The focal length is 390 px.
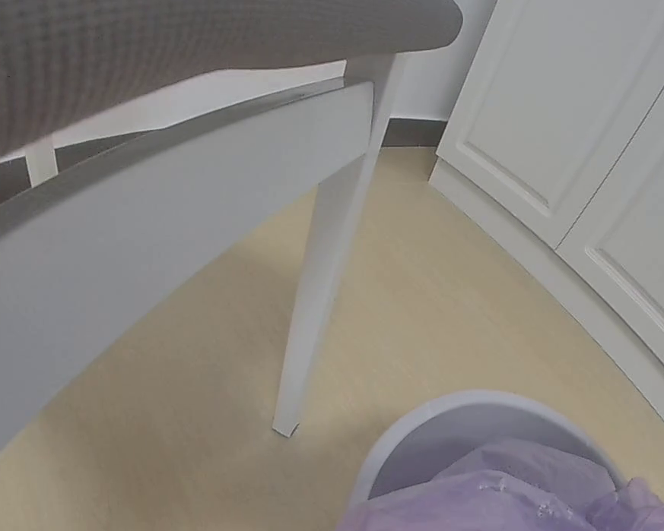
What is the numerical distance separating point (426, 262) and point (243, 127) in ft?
2.300

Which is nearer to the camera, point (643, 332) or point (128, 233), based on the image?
point (128, 233)

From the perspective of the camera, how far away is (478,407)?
249 millimetres

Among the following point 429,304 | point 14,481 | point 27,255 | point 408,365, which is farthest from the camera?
point 429,304

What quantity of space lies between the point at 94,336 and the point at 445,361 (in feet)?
1.884

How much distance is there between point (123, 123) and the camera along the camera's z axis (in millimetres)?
753

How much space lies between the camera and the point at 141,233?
3.88 inches

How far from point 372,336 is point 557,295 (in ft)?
1.616

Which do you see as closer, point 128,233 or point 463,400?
point 128,233

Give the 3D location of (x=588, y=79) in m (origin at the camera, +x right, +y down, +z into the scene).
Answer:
(0.475, -0.384, 0.668)

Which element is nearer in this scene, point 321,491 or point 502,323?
point 321,491

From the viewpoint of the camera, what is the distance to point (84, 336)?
0.088 metres

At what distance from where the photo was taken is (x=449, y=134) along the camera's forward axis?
977mm

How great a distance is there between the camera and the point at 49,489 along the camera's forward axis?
32.4 cm

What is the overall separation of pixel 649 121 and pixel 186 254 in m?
0.809

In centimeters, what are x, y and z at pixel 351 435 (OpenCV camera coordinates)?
(2.5, 21.2, 46.1)

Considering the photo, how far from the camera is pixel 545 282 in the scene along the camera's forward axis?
0.834m

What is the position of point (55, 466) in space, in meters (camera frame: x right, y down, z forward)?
(-0.317, 0.206, 0.346)

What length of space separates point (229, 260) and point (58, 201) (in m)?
0.602

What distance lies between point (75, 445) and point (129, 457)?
0.228ft

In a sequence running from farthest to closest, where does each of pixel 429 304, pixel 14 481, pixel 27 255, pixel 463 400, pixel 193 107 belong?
pixel 193 107, pixel 429 304, pixel 14 481, pixel 463 400, pixel 27 255

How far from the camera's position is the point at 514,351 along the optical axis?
2.143 ft

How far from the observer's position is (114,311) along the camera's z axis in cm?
9.6
